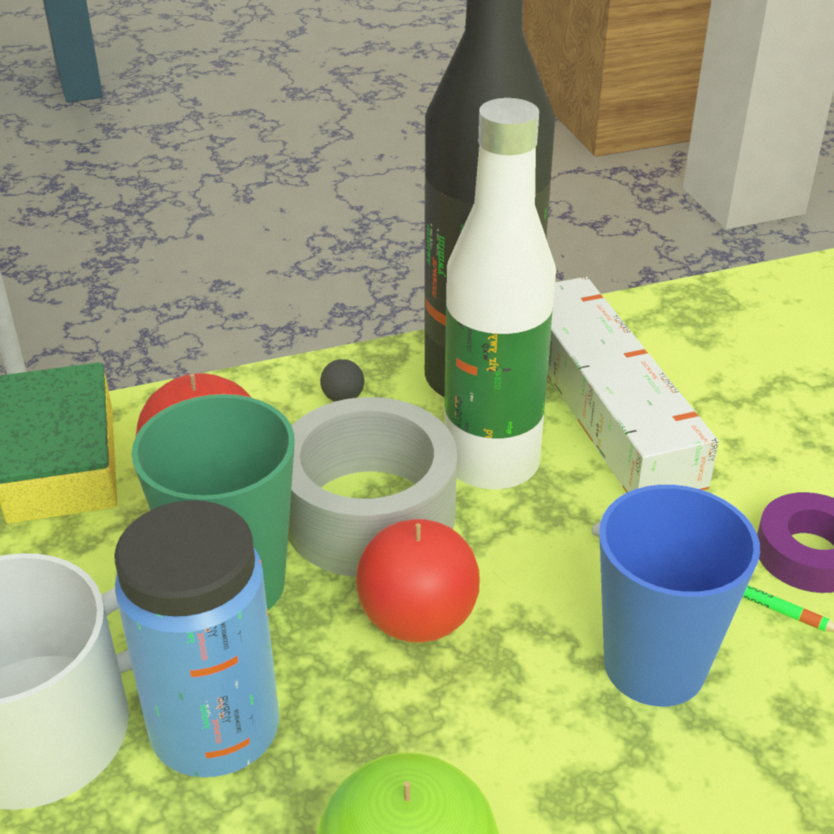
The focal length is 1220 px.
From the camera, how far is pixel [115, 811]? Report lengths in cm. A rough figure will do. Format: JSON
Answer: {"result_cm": 57}
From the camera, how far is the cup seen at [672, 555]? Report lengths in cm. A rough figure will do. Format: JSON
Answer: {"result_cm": 62}
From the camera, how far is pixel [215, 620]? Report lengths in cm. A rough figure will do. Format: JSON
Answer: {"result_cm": 51}
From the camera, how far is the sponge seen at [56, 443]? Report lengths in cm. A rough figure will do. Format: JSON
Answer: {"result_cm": 71}
